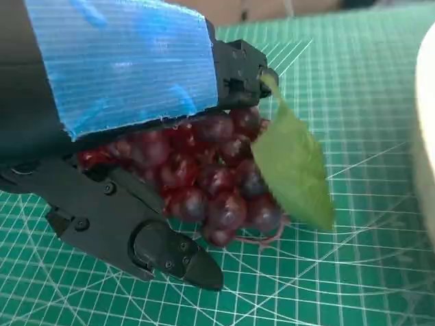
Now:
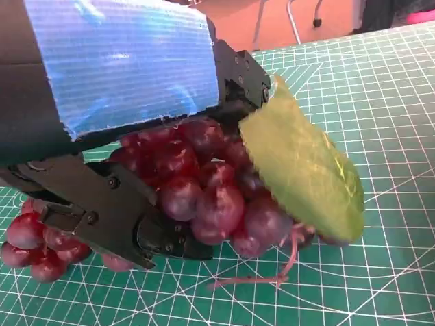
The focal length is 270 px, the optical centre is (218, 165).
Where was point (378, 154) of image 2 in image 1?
[355, 131]
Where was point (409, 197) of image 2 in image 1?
[375, 170]
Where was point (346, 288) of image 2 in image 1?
[317, 242]
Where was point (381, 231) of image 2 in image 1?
[349, 197]
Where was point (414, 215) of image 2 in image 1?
[378, 185]
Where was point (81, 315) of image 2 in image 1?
[92, 264]
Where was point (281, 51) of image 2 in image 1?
[274, 25]
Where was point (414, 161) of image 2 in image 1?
[384, 139]
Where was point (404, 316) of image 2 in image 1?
[359, 262]
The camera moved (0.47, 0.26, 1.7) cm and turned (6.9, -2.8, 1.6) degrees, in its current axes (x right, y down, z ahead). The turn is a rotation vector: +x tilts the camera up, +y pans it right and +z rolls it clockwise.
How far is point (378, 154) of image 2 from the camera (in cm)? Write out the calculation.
Match in image 1: (355, 131)
Lens distortion: small
Corrected for the turn = (355, 131) rotated by (-6.9, 2.8, -1.6) degrees = (370, 159)
Shift in x = 370 - 378 = -8 px, too small to triangulate
Estimated depth ≈ 15.3 cm
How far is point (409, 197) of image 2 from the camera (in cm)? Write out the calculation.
Match in image 1: (375, 170)
Lens distortion: small
Corrected for the turn = (375, 170) rotated by (-6.9, 2.8, -1.6) degrees = (395, 199)
Shift in x = 395 - 409 = -14 px
Pixels from centre = 395 - 218 = 177 px
Depth = (focal length * move right - pixels from centre * move ahead) / shift = (270 * 0.47 - 177 * 1.7) / (-14) = (126.9 - 300.9) / (-14) = -174 / (-14) = 12.4 cm
